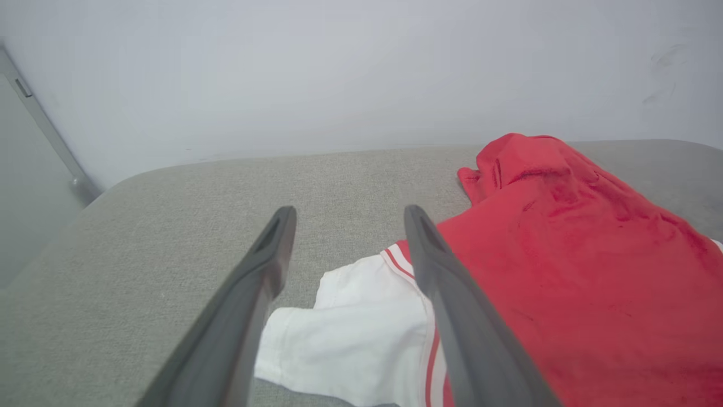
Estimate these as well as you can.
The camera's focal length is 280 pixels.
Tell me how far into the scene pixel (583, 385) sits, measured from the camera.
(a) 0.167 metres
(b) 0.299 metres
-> (a) 0.167 metres
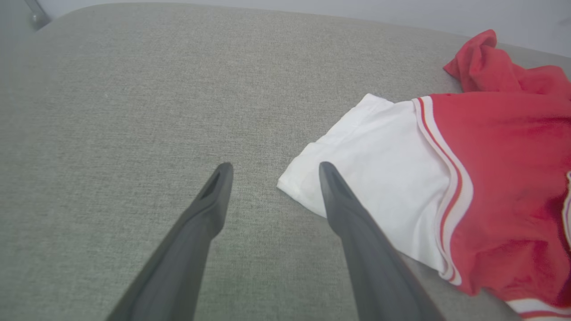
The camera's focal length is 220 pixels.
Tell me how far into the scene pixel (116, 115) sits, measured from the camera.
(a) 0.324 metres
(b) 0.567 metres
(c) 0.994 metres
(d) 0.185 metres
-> (d) 0.185 metres
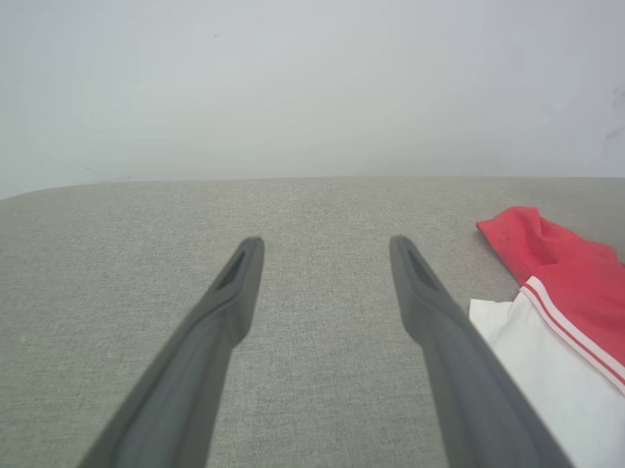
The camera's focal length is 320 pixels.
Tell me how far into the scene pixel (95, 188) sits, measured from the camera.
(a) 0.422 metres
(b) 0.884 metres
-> (a) 0.422 metres
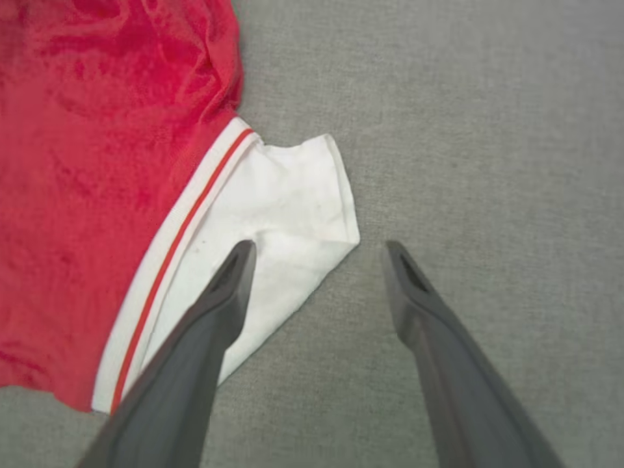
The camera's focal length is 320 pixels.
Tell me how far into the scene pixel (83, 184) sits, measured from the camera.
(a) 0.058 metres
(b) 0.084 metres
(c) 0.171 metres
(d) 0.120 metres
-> (c) 0.171 metres
